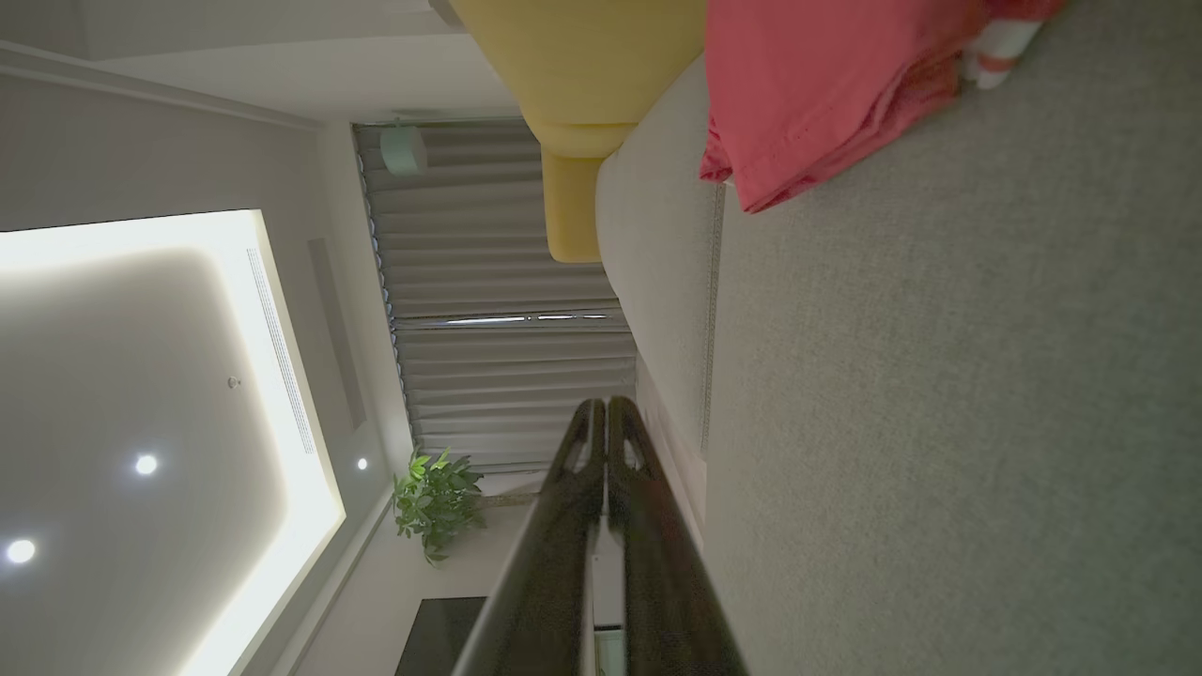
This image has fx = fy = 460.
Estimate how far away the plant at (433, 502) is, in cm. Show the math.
Physical size ≈ 66.7 cm
Edge pixels: (398, 531), (472, 471)
Size in pixels = sqrt((472 - 398)^2 + (531 - 471)^2) = 95 px
Depth = focal length * physical size / size in pixels = 460 * 66.7 / 95 = 323.0 cm
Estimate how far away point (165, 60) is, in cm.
152.1
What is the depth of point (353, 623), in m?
2.786
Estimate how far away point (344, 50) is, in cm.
158.7
